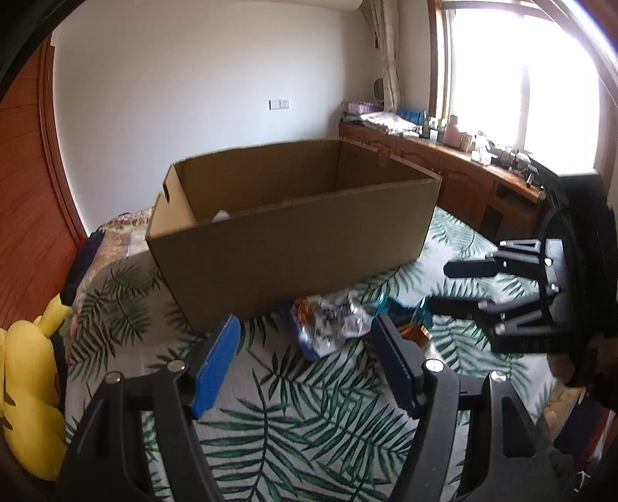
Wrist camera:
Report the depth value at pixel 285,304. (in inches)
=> about 9.4 in
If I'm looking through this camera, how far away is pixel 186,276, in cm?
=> about 17.2 cm
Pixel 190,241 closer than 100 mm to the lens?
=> no
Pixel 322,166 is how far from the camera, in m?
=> about 0.421 m
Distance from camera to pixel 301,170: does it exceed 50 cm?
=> no
